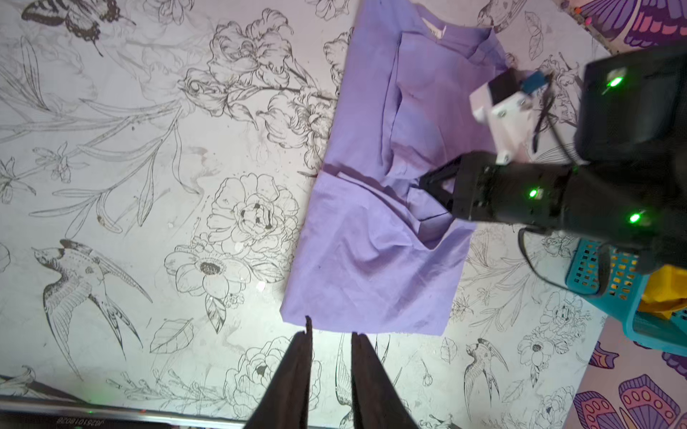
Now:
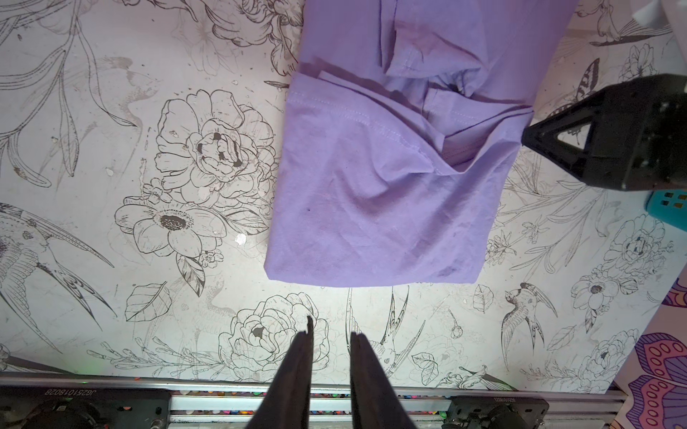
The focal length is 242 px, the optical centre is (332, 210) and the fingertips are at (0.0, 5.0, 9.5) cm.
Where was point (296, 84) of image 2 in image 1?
[321, 178]
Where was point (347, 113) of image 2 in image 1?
[354, 200]
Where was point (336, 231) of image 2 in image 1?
[339, 286]
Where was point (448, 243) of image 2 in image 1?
[424, 303]
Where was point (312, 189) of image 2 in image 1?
[324, 251]
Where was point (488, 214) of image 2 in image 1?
[453, 282]
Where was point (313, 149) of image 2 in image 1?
[327, 223]
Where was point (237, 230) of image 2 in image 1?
[259, 278]
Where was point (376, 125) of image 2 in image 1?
[374, 209]
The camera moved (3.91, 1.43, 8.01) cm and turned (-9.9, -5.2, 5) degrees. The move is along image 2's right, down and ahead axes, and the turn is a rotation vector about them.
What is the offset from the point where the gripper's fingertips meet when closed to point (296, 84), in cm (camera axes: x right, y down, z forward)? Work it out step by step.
In image 1: (321, 178)
Lens distortion: small, but non-square pixels can throw off triangulation
Estimated depth ≈ 20.7 cm
Right of the camera ≈ -3.1 cm
Down from the camera ≈ -10.1 cm
Offset = (right, down, depth) - fingertips = (-3.1, -10.1, 20.7) - (0.0, 5.0, 9.5) = (-3.1, -15.1, 11.2) cm
Would the fingertips close on that exact spot? no
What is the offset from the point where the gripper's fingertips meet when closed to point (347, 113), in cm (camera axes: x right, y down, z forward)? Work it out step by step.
In image 1: (354, 200)
Lens distortion: small, but non-square pixels can throw off triangulation
Estimated depth ≈ 22.0 cm
Right of the camera ≈ 1.4 cm
Down from the camera ≈ -8.3 cm
Offset = (right, down, depth) - fingertips = (1.4, -8.3, 22.0) - (0.0, 5.0, 9.5) = (1.4, -13.3, 12.5) cm
Would the fingertips close on that exact spot? no
